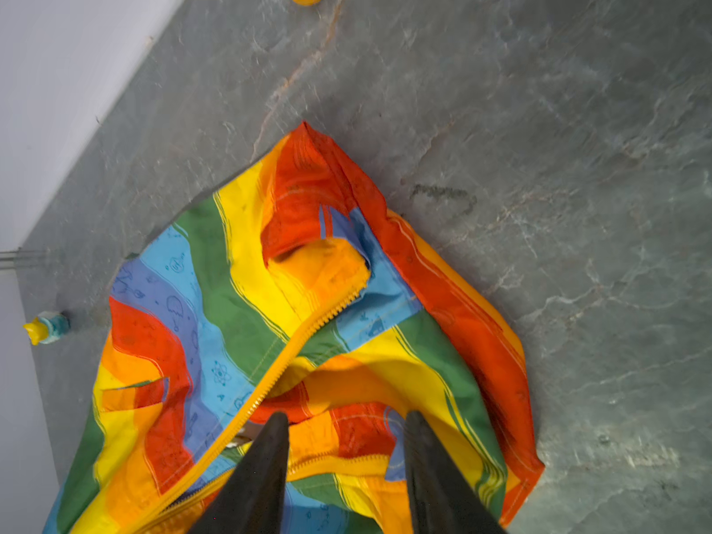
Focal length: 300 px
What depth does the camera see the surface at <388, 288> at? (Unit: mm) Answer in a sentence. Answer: The distance between the lens and the surface at <388, 288> is 174 mm.
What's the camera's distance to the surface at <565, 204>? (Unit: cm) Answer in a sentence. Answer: The surface at <565, 204> lies at roughly 16.1 cm from the camera.
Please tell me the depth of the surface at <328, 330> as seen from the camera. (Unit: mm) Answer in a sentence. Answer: In camera coordinates, the surface at <328, 330> has a depth of 190 mm.
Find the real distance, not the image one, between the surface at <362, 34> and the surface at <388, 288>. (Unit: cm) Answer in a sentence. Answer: Going straight from the surface at <362, 34> to the surface at <388, 288> covers 16.6 cm.
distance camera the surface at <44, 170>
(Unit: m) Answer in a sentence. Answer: The camera is separated from the surface at <44, 170> by 0.467 m.
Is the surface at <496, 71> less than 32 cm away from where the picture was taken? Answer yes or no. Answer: yes
